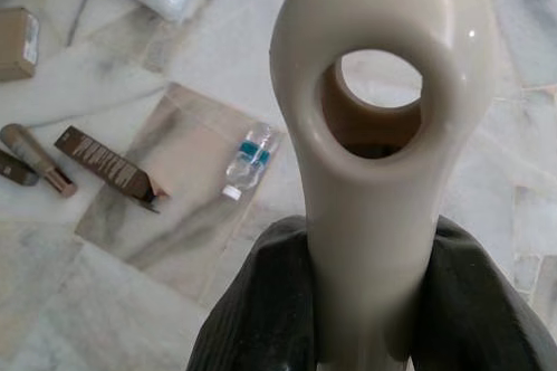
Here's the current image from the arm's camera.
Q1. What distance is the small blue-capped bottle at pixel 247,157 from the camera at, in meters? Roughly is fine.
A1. 0.72m

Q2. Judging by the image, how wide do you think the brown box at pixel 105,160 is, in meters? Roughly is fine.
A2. 0.05m

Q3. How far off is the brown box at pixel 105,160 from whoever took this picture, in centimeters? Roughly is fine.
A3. 73cm

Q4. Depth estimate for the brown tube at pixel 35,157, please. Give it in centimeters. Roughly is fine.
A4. 76cm

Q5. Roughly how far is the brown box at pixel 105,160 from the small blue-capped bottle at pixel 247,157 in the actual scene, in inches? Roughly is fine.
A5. 9in

